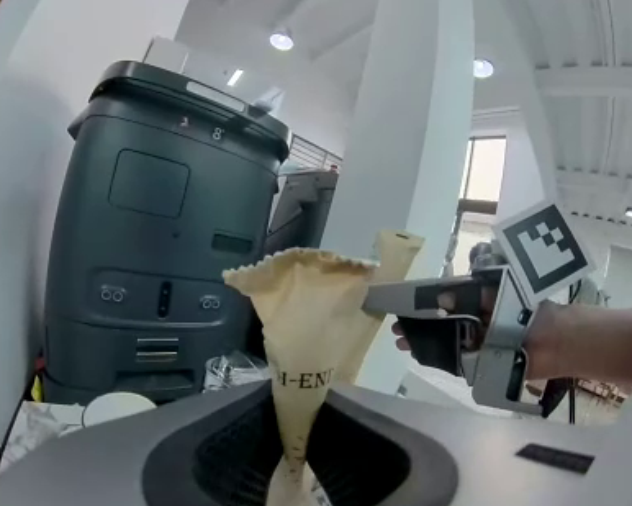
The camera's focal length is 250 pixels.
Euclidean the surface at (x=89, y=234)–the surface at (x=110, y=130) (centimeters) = 22.2
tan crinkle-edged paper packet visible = yes
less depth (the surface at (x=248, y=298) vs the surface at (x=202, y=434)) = surface at (x=202, y=434)
